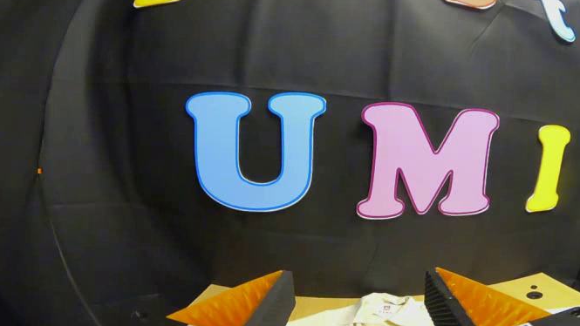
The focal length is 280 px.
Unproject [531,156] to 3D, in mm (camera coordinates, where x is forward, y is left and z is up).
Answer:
(539, -639, 8)

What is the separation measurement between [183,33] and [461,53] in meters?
0.728

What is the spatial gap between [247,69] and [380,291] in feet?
2.447

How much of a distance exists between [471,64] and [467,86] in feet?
0.231

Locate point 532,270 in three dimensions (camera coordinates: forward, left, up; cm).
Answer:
(57.7, -73.8, -42.9)

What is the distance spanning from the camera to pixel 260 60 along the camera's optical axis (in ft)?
2.022

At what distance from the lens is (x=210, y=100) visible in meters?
0.636

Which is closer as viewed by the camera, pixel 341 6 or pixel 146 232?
pixel 341 6

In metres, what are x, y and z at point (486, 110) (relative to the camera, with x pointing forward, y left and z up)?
(0.552, -0.479, 0.147)

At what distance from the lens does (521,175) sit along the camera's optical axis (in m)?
0.552

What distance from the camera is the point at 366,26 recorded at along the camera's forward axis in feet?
1.884

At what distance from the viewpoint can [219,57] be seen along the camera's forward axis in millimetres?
621

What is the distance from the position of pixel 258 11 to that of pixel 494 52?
63.1cm

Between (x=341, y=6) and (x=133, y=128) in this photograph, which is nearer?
(x=341, y=6)

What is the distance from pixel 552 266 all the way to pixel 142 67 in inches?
57.28

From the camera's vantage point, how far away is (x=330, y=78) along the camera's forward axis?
0.603 metres

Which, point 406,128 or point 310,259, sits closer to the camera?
point 406,128

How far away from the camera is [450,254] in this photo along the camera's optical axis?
617mm

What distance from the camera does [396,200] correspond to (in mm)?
619

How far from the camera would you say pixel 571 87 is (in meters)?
0.478

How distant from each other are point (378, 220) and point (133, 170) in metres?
0.679
